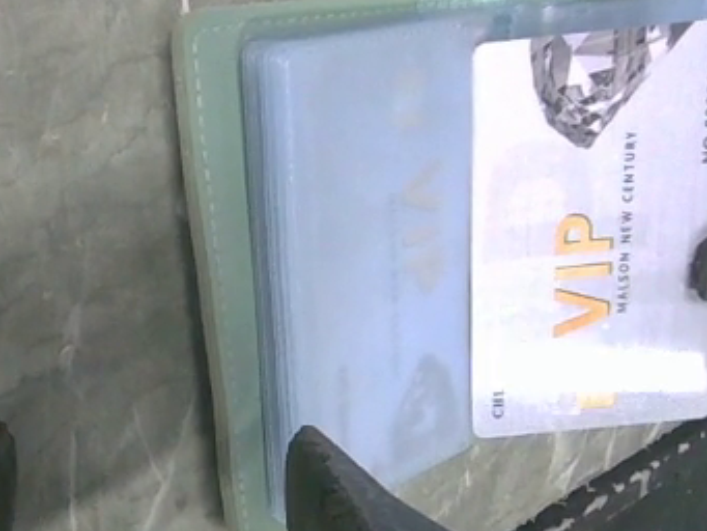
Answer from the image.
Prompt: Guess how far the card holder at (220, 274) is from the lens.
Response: Its depth is about 6.4 inches.

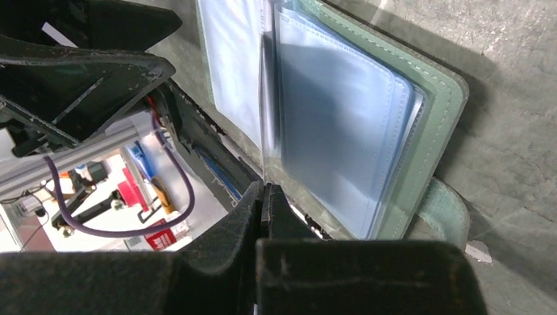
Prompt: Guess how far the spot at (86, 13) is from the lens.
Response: Its depth is about 9.2 inches.

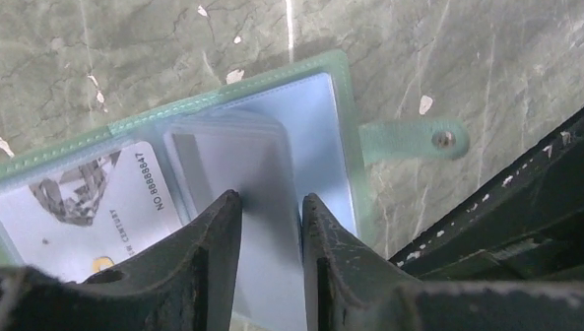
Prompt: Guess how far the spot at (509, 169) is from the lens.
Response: Its depth is about 10.7 inches.

